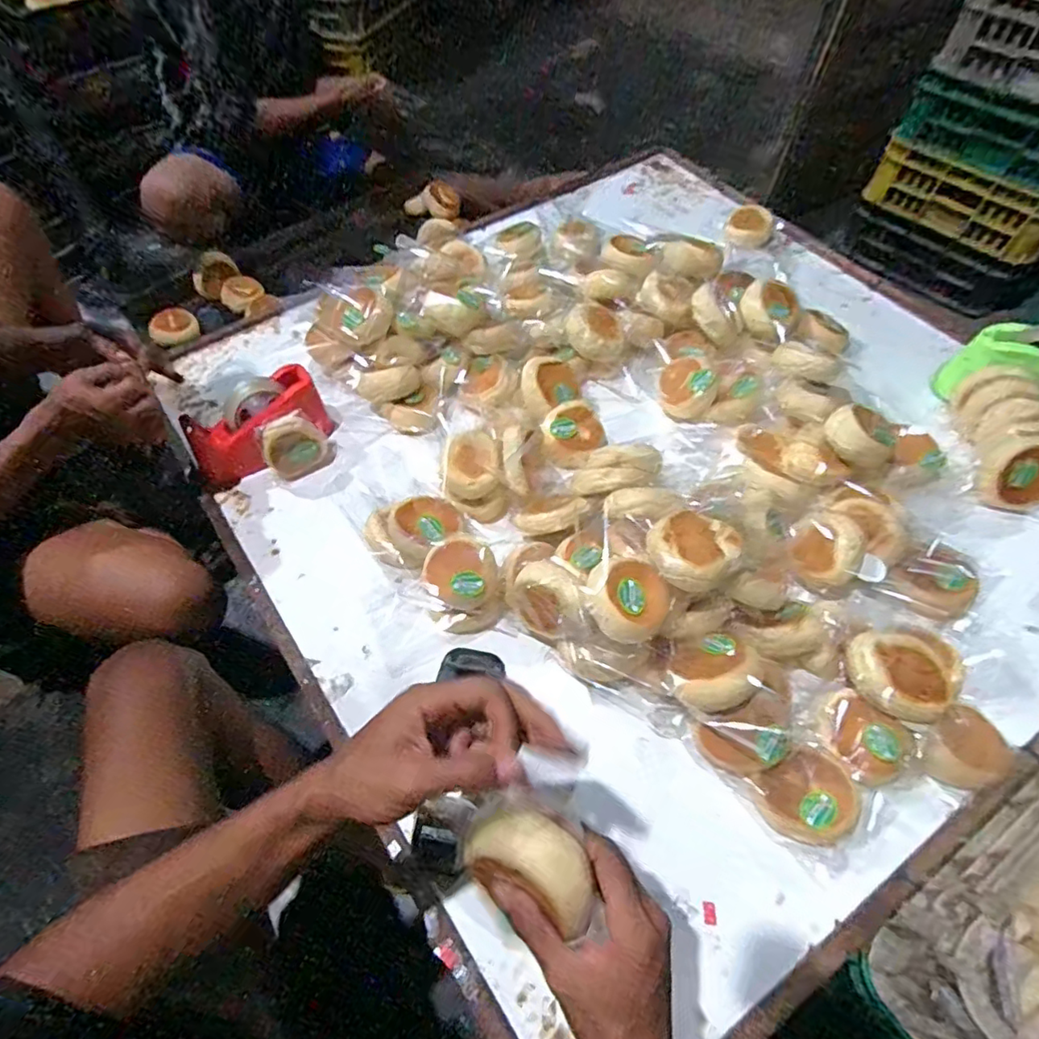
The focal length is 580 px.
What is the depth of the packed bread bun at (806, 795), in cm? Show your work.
Opposite edges: (784, 756), (845, 837)
Real span ≈ 10.5 cm
Span in the image = √((845 − 784)² + (837 − 756)²) = 101 px
Depth = focal length × real span ÷ span in the image = 580 × 10.5 ÷ 101 = 60.3 cm
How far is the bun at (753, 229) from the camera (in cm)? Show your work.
Opposite edges: (724, 226), (774, 226)
Real span ≈ 9.6 cm
Span in the image = 774 − 724 = 50 px
Depth = focal length × real span ÷ span in the image = 580 × 9.6 ÷ 50 = 111.4 cm
